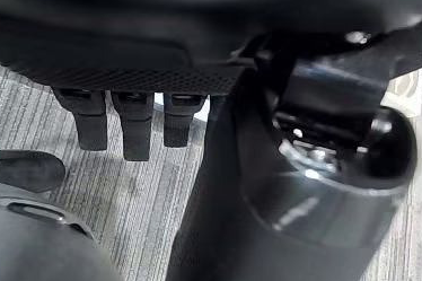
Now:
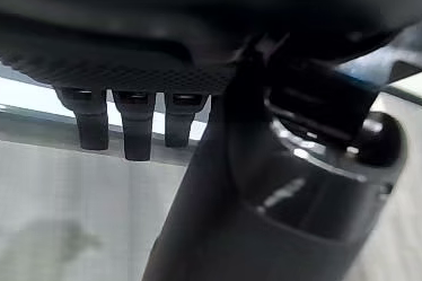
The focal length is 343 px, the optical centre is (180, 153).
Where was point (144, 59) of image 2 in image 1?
on the gripper
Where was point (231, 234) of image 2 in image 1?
on the gripper
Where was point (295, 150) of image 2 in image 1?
moved
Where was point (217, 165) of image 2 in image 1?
on the gripper
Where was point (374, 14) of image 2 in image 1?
on the gripper
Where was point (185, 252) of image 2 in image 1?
on the gripper
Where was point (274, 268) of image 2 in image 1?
on the gripper
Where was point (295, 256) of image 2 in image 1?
on the gripper
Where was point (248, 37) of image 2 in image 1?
on the gripper
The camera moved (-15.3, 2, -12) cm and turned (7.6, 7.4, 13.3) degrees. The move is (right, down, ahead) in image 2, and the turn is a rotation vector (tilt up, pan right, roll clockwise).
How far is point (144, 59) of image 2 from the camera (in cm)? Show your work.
In image 1: it moves with the camera, so can't triangulate
Depth ≈ 6.4 cm
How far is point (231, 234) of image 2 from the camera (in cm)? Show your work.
In image 1: it moves with the camera, so can't triangulate
Depth ≈ 6.5 cm
